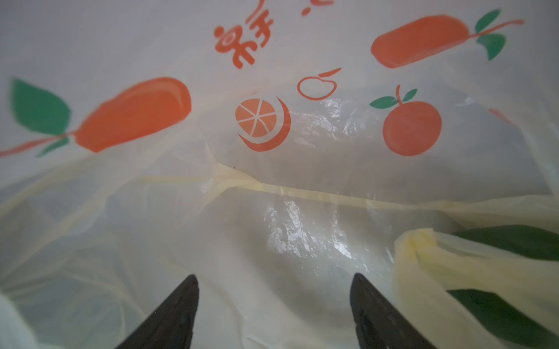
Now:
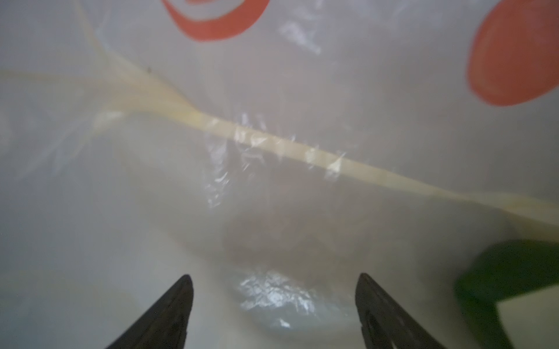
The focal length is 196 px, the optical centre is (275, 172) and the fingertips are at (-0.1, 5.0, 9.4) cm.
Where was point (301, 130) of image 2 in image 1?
[313, 184]
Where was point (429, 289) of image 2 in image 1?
[410, 265]
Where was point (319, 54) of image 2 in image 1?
[315, 148]
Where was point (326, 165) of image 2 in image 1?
[330, 200]
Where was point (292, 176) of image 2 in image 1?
[312, 211]
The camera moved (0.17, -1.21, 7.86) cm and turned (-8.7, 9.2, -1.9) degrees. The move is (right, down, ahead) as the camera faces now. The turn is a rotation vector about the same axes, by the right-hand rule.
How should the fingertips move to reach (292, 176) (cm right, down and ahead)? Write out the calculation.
Same point in image 1: (312, 211)
Lens distortion: small, but non-square pixels can throw off triangulation
Depth ≈ 14.1 cm
Right of the camera = (x − centre x) × depth ÷ focal length = (292 − 275) × 14.1 ÷ 196 = 1.2 cm
Down from the camera = (y − centre y) × depth ÷ focal length = (176 − 172) × 14.1 ÷ 196 = 0.3 cm
From the fingertips = (right, down, depth) − fingertips = (1.2, 0.3, 14.1) − (-0.1, 5.0, 9.4) = (1.3, -4.7, 4.7) cm
Between the fingers? no
